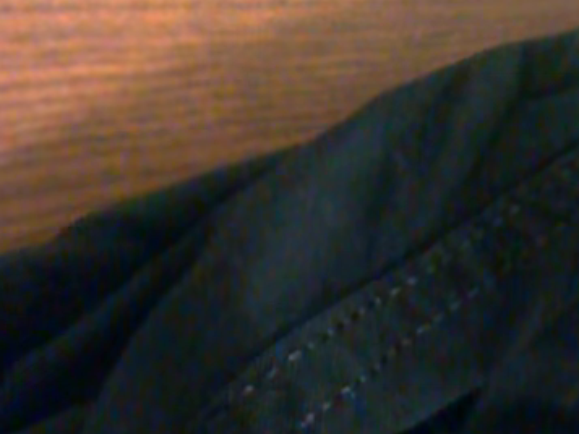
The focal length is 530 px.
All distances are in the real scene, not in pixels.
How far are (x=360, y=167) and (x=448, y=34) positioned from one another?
0.145 ft

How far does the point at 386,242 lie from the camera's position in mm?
99

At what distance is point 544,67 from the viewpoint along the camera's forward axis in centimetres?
12.0

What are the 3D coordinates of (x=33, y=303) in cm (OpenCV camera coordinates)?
(-4.0, 1.4, 9.2)

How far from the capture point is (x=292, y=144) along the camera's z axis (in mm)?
107

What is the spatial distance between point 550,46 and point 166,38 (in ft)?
0.294

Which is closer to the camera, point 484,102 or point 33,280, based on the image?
point 33,280

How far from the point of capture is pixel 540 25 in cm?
12.5

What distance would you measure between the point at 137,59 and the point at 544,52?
93mm

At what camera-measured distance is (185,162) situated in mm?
102

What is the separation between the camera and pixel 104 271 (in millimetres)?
94

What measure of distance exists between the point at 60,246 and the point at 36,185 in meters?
0.012

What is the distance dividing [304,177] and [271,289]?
2.1 cm

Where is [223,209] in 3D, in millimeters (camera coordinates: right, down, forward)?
(-11, -1, 98)

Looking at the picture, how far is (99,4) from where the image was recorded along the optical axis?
102 millimetres

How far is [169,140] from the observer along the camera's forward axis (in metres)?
0.102

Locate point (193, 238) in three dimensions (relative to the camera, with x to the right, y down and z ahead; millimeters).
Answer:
(-16, 4, 97)

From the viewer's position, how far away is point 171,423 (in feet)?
0.268

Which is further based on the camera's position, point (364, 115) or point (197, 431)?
point (364, 115)

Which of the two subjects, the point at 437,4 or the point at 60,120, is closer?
the point at 60,120
